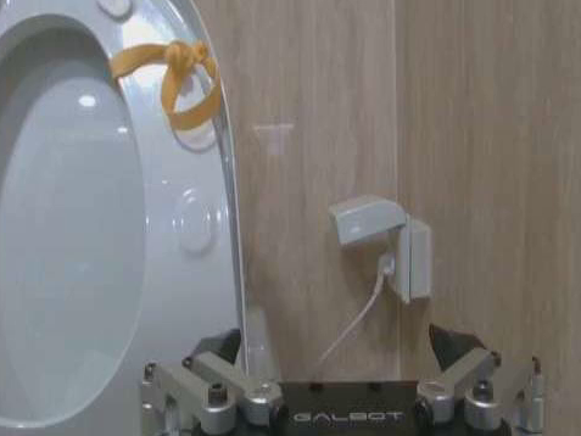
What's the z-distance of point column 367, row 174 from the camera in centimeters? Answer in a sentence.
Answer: Point column 367, row 174 lies at roughly 68.3 centimeters from the camera.
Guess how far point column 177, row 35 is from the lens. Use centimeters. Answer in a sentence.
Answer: Relative to the camera, point column 177, row 35 sits at a depth of 39.6 centimeters.
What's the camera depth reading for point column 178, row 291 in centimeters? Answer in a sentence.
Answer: Seen from the camera, point column 178, row 291 lies at a depth of 31.8 centimeters.
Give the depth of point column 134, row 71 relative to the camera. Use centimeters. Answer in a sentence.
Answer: The camera's distance to point column 134, row 71 comes out to 37.7 centimeters.
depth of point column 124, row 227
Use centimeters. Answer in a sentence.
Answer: The distance from the camera to point column 124, row 227 is 40.9 centimeters.
